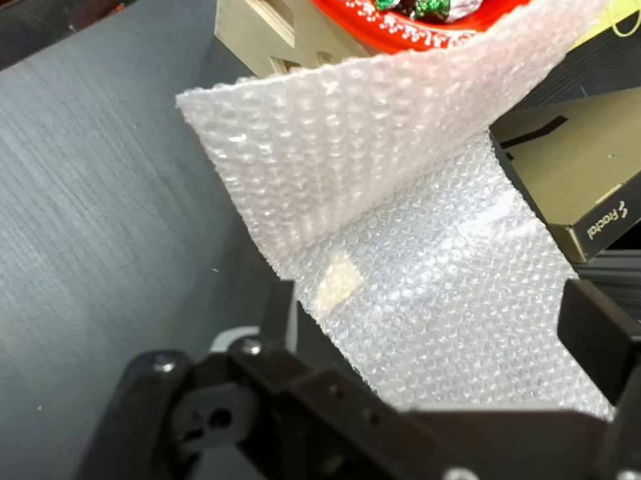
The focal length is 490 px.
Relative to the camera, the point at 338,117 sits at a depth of 8.3 in.
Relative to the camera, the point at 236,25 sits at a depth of 13.4 in.
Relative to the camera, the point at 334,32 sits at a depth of 10.2 in.
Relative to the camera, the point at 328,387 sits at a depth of 3.6 in.
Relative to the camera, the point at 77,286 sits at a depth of 13.7 in.
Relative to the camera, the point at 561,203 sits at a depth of 22.4 in.
